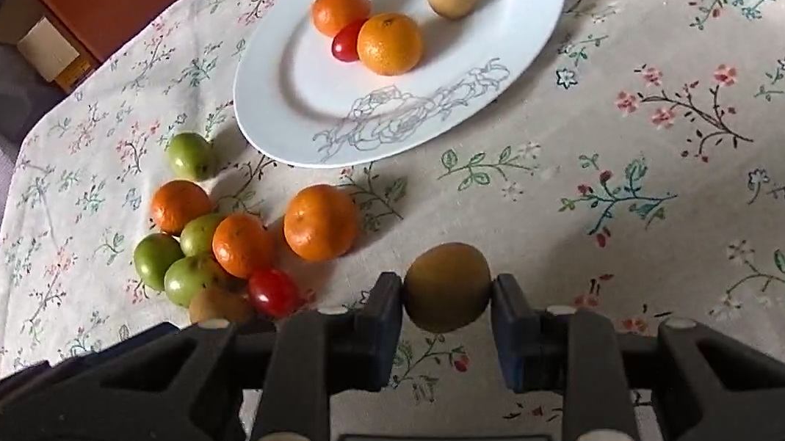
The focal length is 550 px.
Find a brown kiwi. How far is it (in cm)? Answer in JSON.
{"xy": [448, 287], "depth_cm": 13.7}
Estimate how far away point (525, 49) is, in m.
0.25
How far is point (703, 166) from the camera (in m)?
0.19
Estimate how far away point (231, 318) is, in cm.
21.1
